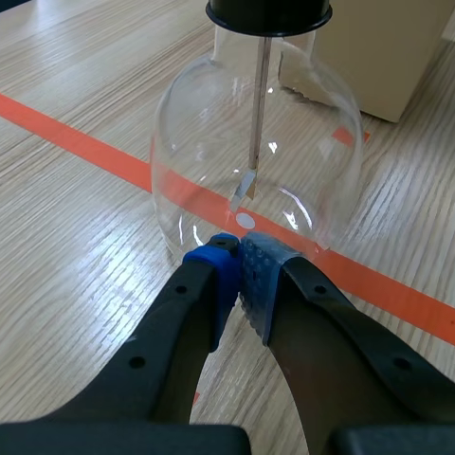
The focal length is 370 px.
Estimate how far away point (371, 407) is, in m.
0.074
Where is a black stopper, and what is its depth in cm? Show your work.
Pixel: (259, 18)
Edges: (210, 18), (329, 18)
Apparent size = 329 - 210 = 119 px
Real size ≈ 3.7 cm
Distance = focal length × real size / apparent size = 370 × 3.7 / 119 = 11.5 cm
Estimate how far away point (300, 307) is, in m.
0.102
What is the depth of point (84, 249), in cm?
20.1
